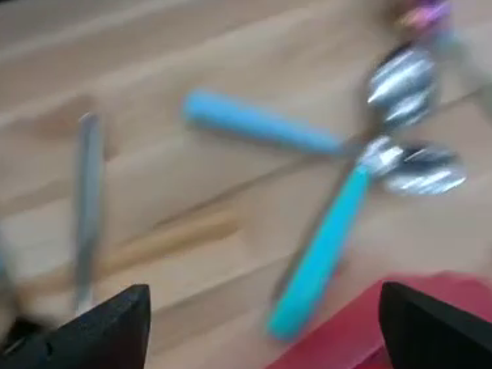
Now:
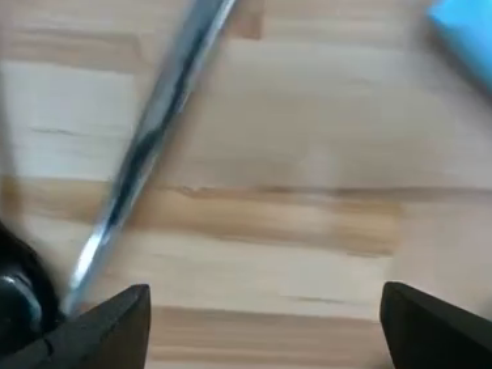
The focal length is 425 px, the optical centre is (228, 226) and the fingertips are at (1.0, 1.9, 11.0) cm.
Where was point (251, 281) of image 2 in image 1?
[175, 280]
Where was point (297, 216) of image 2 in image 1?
[180, 232]
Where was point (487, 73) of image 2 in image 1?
[223, 126]
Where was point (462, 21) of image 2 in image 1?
[198, 111]
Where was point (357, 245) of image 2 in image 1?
[220, 232]
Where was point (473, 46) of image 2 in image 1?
[211, 118]
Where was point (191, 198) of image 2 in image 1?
[121, 248]
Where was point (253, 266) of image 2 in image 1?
[171, 271]
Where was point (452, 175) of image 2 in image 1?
[238, 177]
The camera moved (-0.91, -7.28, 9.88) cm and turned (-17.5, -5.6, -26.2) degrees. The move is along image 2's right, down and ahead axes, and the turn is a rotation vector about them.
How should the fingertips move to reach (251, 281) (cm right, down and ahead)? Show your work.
Same point in image 1: (175, 280)
Lens distortion: small
Corrected for the turn = (175, 280) rotated by (17.5, 5.6, 26.2) degrees = (226, 134)
Parallax in y = 134 - 281 = -147 px
Pixels from centre = 134 - 226 = -92 px
Depth = (focal length * move down - pixels from centre * move ahead) / parallax = (425 * (-7.28) - (-92) * 9.88) / (-147) = (-3094 - (-908.96)) / (-147) = -2185.04 / (-147) = 14.9 cm
Right of the camera = (x - centre x) * depth / focal length = (251 - 228) * 14.9 / 425 = 0.8 cm
Down from the camera = (y - centre y) * depth / focal length = (281 - 226) * 14.9 / 425 = 1.9 cm
From the fingertips = (right, down, depth) - fingertips = (0.8, 1.9, 14.9) - (1.0, 1.9, 11.0) = (-0.2, 0.0, 3.9) cm
Between the fingers? no
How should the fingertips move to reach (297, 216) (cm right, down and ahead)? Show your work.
Same point in image 1: (180, 232)
Lens distortion: small
Corrected for the turn = (180, 232) rotated by (17.5, 5.6, 26.2) degrees = (252, 90)
Parallax in y = 90 - 216 = -126 px
Pixels from centre = 90 - 226 = -136 px
Depth = (focal length * move down - pixels from centre * move ahead) / parallax = (425 * (-7.28) - (-136) * 9.88) / (-126) = (-3094 - (-1343.68)) / (-126) = -1750.32 / (-126) = 13.9 cm
Right of the camera = (x - centre x) * depth / focal length = (297 - 228) * 13.9 / 425 = 2.3 cm
Down from the camera = (y - centre y) * depth / focal length = (216 - 226) * 13.9 / 425 = -0.3 cm
From the fingertips = (right, down, depth) - fingertips = (2.3, -0.3, 13.9) - (1.0, 1.9, 11.0) = (1.3, -2.2, 2.9) cm
Between the fingers? no
